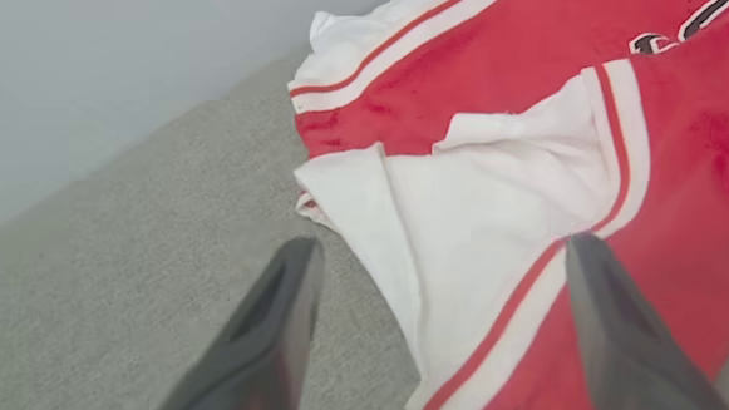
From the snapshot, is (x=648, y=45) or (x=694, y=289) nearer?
(x=694, y=289)

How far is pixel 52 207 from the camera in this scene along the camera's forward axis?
0.38 m

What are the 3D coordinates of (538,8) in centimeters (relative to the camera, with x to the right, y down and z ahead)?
(8.4, -9.5, 28.7)

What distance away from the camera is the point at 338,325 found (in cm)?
22.2

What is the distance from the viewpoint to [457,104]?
0.869ft

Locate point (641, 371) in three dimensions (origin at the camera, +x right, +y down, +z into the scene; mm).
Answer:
(36, 22, 74)

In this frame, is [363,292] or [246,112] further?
[246,112]

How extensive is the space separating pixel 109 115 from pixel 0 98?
75 mm

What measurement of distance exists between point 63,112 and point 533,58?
0.41m

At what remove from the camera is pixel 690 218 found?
158mm

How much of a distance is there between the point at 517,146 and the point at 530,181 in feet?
0.05

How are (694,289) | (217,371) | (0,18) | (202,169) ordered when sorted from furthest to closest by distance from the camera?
(0,18) → (202,169) → (694,289) → (217,371)

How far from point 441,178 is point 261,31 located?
1.281ft

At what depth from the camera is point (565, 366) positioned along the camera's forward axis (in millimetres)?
152

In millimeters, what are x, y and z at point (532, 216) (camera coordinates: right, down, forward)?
(54, 4, 189)

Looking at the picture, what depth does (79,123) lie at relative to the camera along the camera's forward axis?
53.4cm

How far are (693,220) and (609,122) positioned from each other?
2.08 inches

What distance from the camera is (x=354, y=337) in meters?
0.21

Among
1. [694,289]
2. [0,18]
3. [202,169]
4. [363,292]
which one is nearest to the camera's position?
[694,289]

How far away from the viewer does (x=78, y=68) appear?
515 mm

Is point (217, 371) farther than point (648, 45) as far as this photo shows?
No

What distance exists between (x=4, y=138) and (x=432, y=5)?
38.2 centimetres

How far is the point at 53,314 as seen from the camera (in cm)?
29.6
